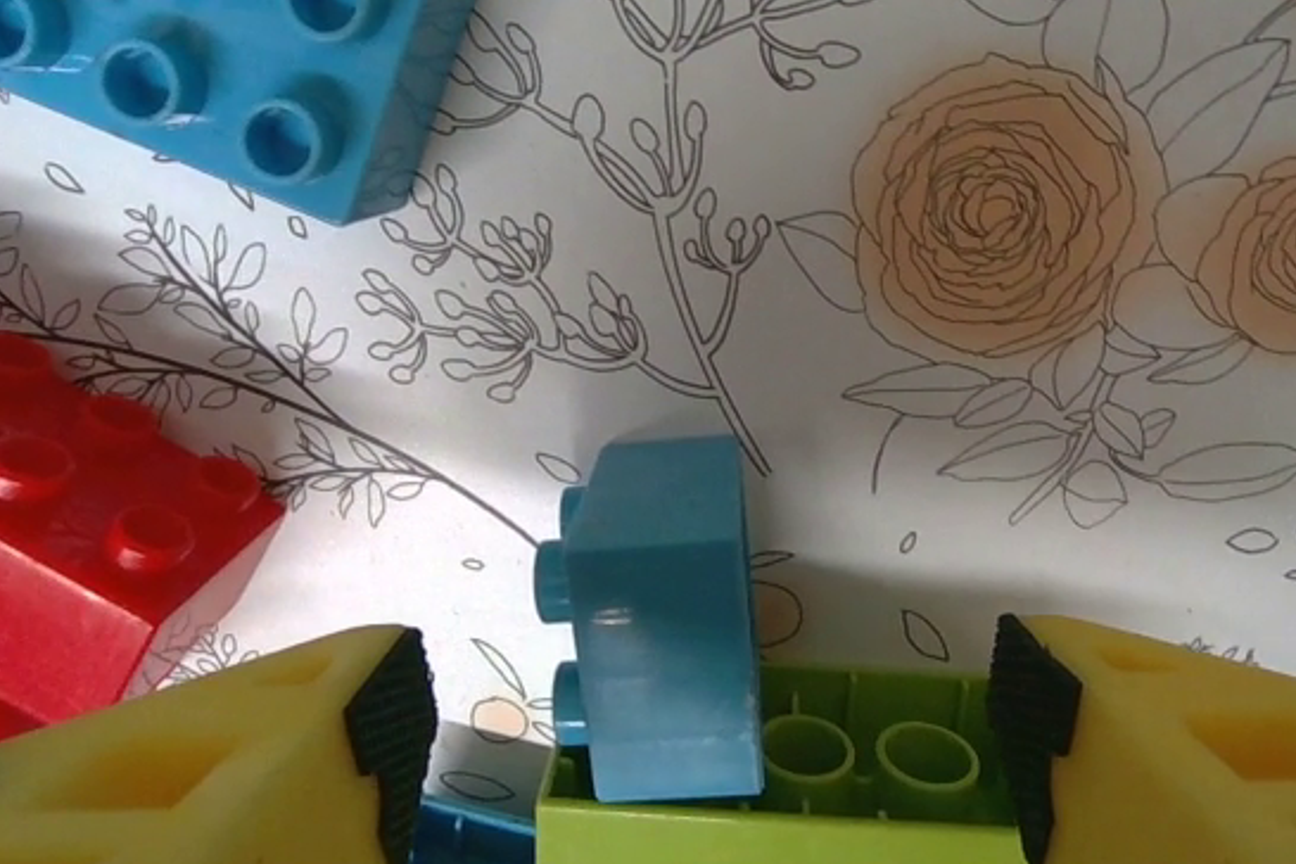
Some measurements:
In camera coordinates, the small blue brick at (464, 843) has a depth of 0.13 m.
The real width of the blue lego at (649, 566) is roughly 0.02 m.
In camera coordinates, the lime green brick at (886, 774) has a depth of 0.12 m.
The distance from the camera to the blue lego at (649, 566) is 0.10 m.
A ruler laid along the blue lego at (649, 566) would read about 0.04 m.
